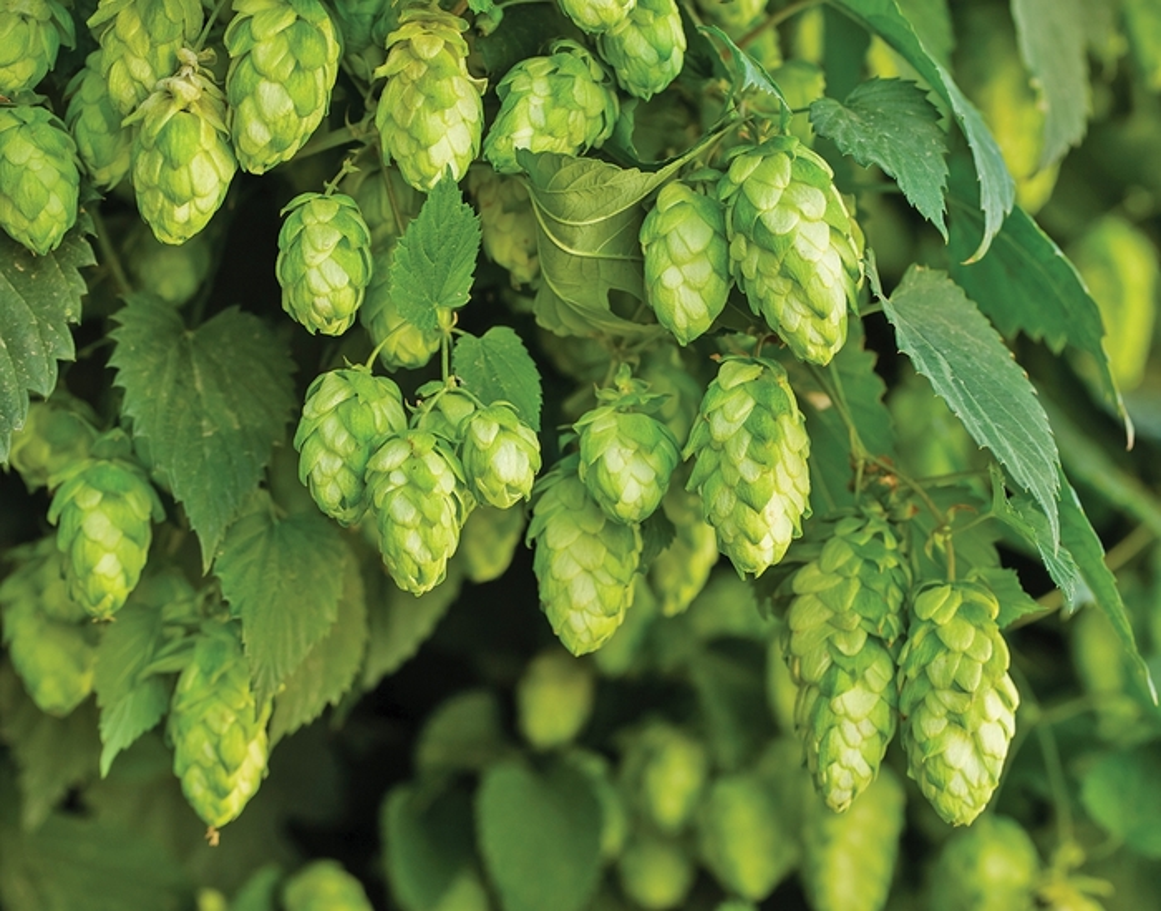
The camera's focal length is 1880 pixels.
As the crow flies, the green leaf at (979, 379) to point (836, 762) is 0.065 meters.
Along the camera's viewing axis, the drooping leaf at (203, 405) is 0.322 meters out.
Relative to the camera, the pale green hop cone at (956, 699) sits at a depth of 0.295 meters.
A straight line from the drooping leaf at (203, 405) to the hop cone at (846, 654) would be 0.116 meters long.
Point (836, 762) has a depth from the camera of 0.299 meters.
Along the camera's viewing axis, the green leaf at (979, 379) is 0.297 meters out.
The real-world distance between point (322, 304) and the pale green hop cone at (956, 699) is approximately 0.116 meters.
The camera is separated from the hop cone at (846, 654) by 0.302 meters.
